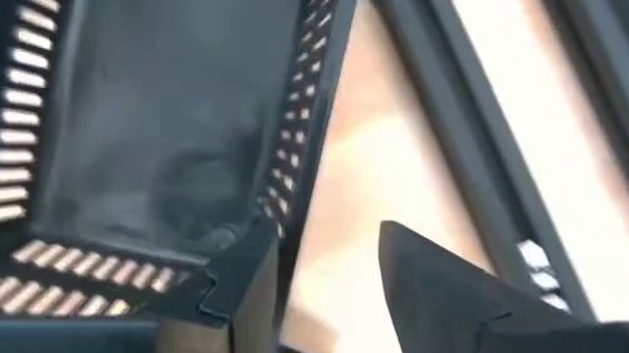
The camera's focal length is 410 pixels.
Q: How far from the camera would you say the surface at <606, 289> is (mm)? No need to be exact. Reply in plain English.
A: The depth of the surface at <606, 289> is 148 mm.
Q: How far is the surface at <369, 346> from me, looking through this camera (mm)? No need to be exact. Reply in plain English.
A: The photo places the surface at <369, 346> at a depth of 156 mm.
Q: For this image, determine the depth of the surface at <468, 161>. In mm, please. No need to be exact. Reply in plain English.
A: The range from the camera to the surface at <468, 161> is 143 mm.
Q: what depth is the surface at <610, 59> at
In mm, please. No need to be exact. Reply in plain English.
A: As far as I can tell, the surface at <610, 59> is 141 mm from the camera.
